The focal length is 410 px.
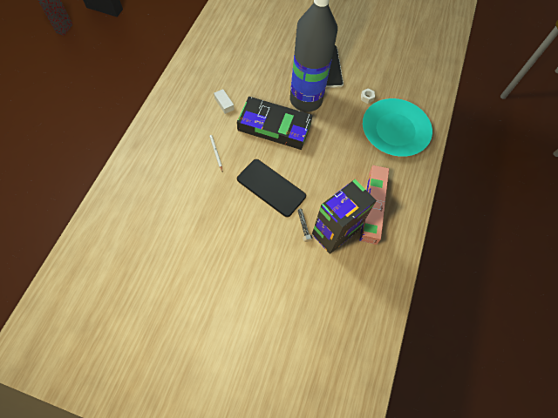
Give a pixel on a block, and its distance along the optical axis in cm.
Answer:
[223, 101], 105.3 cm

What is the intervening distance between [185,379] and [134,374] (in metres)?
0.098

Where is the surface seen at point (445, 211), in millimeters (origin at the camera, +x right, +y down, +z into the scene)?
(729, 10, 1805)

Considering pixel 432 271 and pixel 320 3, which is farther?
pixel 432 271

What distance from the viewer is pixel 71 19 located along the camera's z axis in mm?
2185

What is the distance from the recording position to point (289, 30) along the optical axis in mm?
1194

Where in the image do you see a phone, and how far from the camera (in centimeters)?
(271,187), 97.0 centimeters

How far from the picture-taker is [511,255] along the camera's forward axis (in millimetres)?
1731

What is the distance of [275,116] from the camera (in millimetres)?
1018

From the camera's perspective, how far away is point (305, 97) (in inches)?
40.42

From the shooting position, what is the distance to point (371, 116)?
106.4 cm

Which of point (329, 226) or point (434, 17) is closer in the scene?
point (329, 226)

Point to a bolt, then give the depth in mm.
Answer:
[304,226], 926 mm

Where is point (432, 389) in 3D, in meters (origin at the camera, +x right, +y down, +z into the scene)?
(0.559, 0.657, 1.501)

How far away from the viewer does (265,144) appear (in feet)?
3.374

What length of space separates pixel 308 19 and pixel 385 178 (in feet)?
1.264

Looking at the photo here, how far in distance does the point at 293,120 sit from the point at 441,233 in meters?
1.044

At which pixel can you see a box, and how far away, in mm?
(342, 216), 780 mm

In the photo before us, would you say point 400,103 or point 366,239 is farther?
point 400,103

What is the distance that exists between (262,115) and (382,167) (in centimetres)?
31.6

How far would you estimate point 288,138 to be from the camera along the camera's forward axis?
0.998 meters
